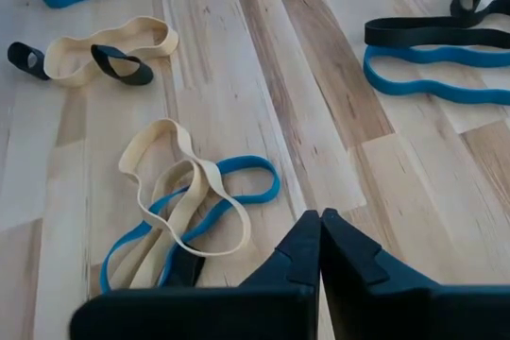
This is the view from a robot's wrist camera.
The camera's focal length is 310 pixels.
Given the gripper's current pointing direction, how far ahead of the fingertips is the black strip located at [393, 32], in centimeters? 19.1
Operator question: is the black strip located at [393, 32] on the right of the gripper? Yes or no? Yes
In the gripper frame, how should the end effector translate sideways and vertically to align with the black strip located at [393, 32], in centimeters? 7.5 to the right, then 7.4 up
